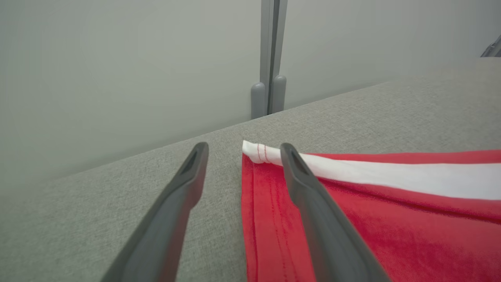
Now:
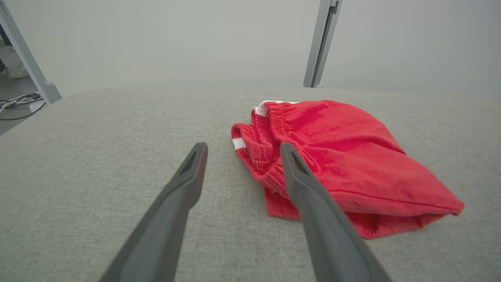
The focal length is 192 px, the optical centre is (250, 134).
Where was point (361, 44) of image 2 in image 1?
[332, 13]
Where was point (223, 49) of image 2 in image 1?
[130, 62]
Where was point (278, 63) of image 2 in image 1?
[225, 63]
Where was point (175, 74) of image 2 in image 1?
[64, 118]
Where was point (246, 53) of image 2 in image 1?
[170, 59]
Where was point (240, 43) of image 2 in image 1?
[156, 46]
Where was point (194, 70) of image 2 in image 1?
[93, 104]
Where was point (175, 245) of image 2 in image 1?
on the gripper
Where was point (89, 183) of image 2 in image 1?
out of view
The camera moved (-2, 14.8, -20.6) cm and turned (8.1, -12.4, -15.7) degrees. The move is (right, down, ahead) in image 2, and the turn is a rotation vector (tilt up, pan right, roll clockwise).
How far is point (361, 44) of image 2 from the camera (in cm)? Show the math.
In image 1: (332, 13)
Lens distortion: small
With the camera's turn undone = (332, 13) rotated by (-8.1, 12.4, 15.7) degrees = (408, 67)
Shift in x = 408 − 361 = 47 px
Pixels from centre = 408 − 250 = 158 px
Depth = (focal length × move right − pixels from centre × move ahead) / shift = (192 × (-2) − 158 × (-20.6)) / 47 = (-384 − (-3254.8)) / 47 = 2870.8 / 47 = 61.1 cm
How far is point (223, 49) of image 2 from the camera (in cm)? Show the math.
In image 1: (130, 62)
Lens distortion: small
With the camera's turn undone = (130, 62) rotated by (-8.1, 12.4, 15.7) degrees = (202, 76)
Shift in y = 76 − 49 = 27 px
Pixels from centre = 76 − 134 = -58 px
Depth = (focal length × move down − pixels from centre × move ahead) / shift = (192 × 14.8 − (-58) × (-20.6)) / 27 = (2841.6 − 1194.8) / 27 = 1646.8 / 27 = 61.0 cm
